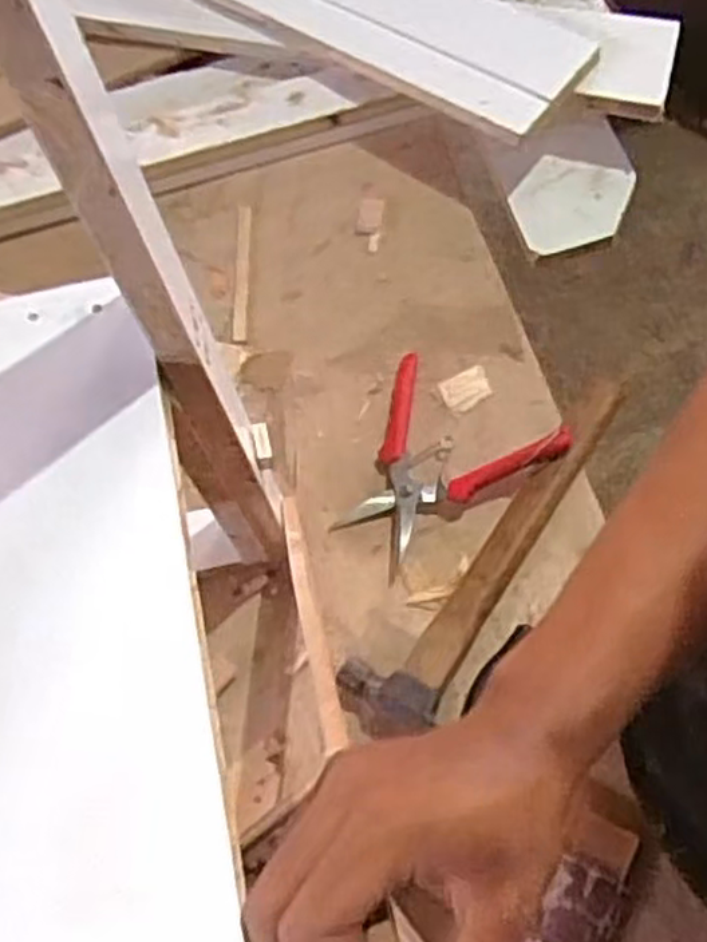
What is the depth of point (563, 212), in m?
0.834
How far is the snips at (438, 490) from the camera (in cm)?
72.7
